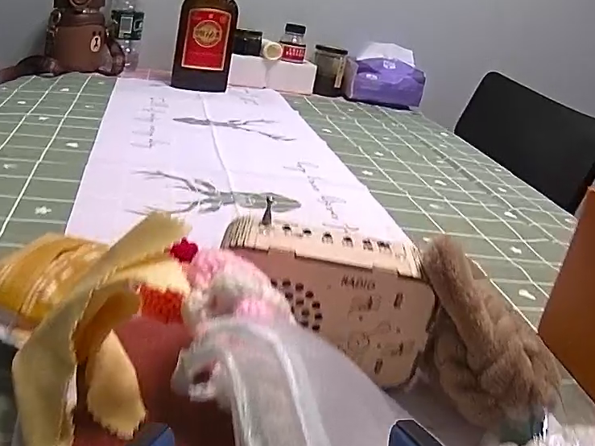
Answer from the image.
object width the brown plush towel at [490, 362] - 2 inches
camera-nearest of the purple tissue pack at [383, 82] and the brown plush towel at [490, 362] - The brown plush towel
